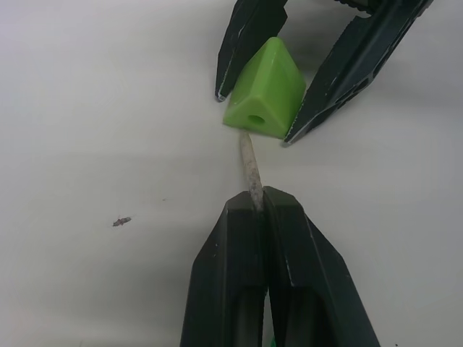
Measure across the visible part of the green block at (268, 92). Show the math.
Real span ≈ 3.7 cm
Endpoints: (255, 131), (284, 46)
Apparent span = √((284 - 255)² + (131 - 46)²) = 90 px
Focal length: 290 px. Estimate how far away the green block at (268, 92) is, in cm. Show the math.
Distance = focal length × real span / apparent span = 290 × 3.7 / 90 = 11.9 cm
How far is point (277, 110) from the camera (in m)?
0.114
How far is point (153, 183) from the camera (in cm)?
12.2
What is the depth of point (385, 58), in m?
0.107
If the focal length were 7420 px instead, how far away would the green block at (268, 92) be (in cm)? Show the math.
Distance = focal length × real span / apparent span = 7420 × 3.7 / 90 = 305.0 cm
